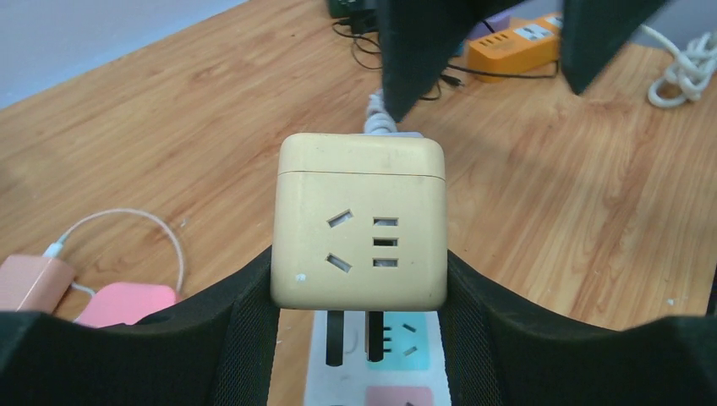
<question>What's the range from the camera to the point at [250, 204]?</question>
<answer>Approx. 0.320 metres</answer>
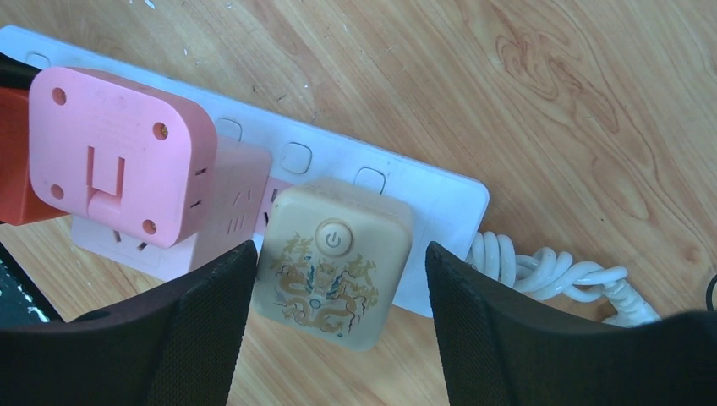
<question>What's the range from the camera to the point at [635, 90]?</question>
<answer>Approx. 0.193 metres</answer>
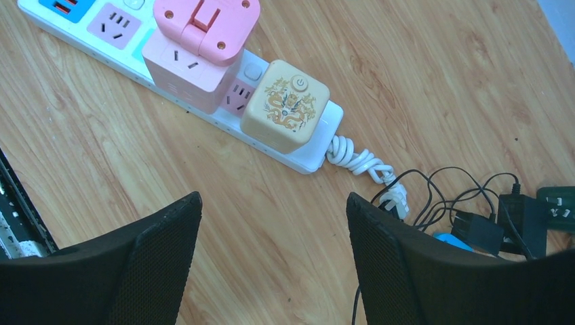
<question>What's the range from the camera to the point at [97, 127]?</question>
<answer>Approx. 0.273 metres</answer>
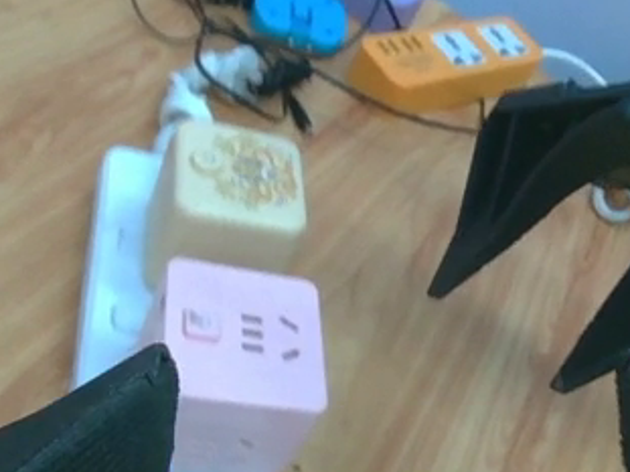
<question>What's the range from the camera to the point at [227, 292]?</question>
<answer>Approx. 0.327 metres</answer>
